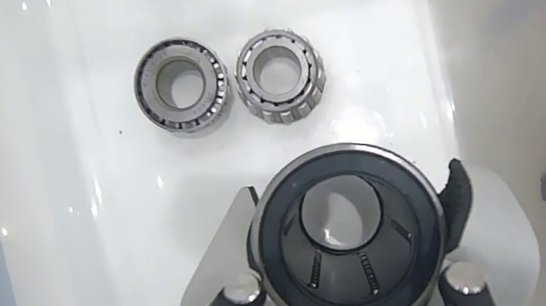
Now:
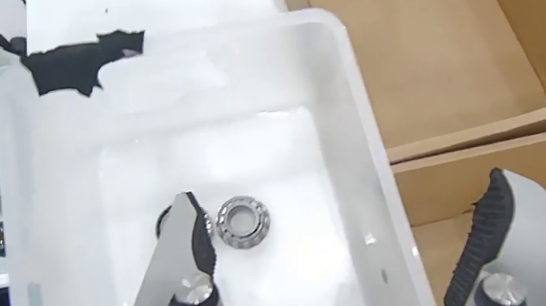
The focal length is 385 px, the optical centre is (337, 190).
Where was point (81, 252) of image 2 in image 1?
[32, 123]
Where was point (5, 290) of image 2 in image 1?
hidden
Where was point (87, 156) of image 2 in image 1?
out of view
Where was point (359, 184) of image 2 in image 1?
[512, 3]
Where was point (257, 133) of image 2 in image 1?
out of view
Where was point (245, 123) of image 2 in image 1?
out of view
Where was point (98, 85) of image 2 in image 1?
out of view
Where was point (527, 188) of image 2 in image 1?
moved
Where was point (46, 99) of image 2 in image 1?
out of view
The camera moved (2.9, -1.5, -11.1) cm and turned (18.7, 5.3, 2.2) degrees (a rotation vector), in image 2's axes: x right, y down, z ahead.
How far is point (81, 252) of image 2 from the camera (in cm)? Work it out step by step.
Match in image 1: (32, 123)
Lens distortion: too large to triangulate
Estimated depth ≈ 26.5 cm
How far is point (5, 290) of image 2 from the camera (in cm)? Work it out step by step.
Match in image 1: hidden, so can't triangulate
Estimated depth ≈ 46.4 cm
